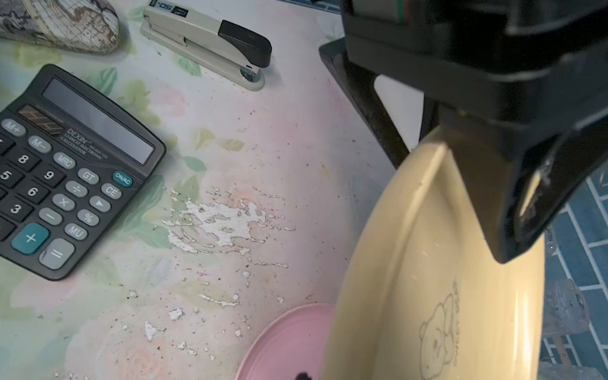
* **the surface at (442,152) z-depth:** 8.1 centimetres.
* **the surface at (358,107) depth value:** 13.1 centimetres.
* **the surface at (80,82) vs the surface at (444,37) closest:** The surface at (444,37).
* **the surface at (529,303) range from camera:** 17.6 centimetres.
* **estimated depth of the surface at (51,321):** 26.3 centimetres.
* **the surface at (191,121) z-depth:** 38.6 centimetres.
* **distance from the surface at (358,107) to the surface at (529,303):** 15.4 centimetres.
